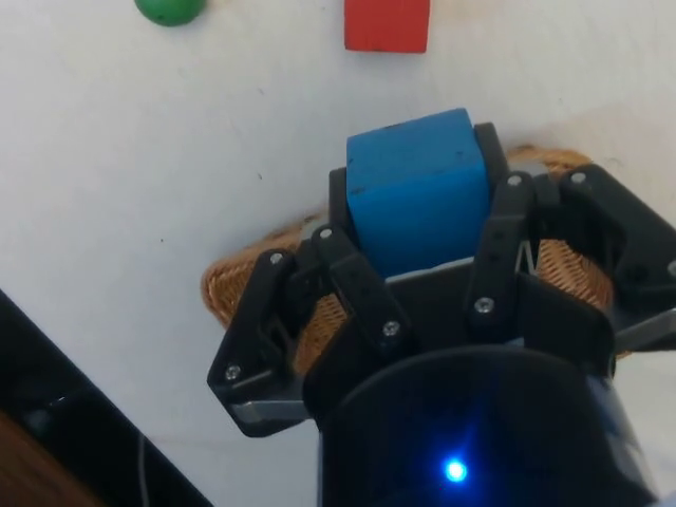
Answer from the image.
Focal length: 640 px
How far apart, point to point, are the spot at pixel column 63, row 357 and the spot at pixel column 491, row 58? Use meters.
roughly 0.509 m

Depth reading at the spot at pixel column 637, row 55? Use meters.
roughly 0.409 m

Looking at this photo, is the spot at pixel column 491, row 58 or the spot at pixel column 68, row 346 farther from where the picture was taken?
the spot at pixel column 68, row 346

Is distance camera to the spot at pixel column 550, row 160 smaller than 0.7 m? True or false?
true

